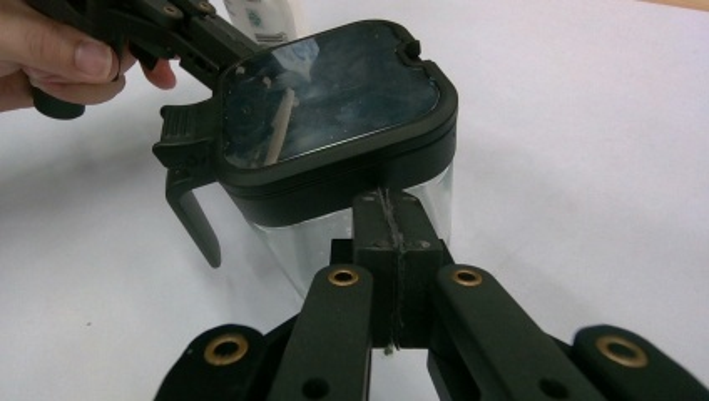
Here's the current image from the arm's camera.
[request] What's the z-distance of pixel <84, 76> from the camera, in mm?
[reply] Roughly 153 millimetres.
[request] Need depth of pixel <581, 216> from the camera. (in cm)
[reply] Roughly 16.6 centimetres.
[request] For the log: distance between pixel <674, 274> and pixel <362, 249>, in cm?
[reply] Roughly 14.3 centimetres.
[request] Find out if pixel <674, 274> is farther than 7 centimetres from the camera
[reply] Yes.
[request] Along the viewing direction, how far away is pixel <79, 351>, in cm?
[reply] Roughly 17.2 centimetres.
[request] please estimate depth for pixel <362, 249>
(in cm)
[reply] Roughly 7.4 centimetres.
